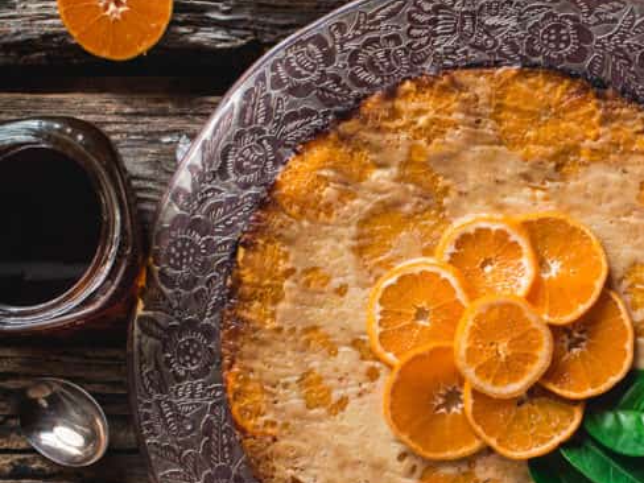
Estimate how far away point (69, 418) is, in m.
1.020
